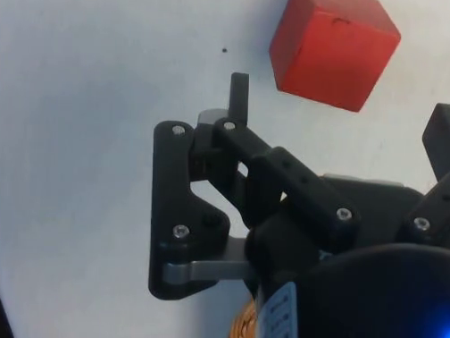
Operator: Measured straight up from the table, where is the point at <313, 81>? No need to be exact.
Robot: 0.05 m
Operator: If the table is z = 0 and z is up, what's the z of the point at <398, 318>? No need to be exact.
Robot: 0.24 m
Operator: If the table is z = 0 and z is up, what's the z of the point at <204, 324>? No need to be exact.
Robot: 0.00 m
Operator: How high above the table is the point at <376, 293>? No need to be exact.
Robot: 0.24 m
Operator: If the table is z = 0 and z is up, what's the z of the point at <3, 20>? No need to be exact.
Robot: 0.00 m
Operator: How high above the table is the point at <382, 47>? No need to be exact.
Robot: 0.06 m
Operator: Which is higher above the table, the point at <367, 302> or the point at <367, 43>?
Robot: The point at <367, 302>
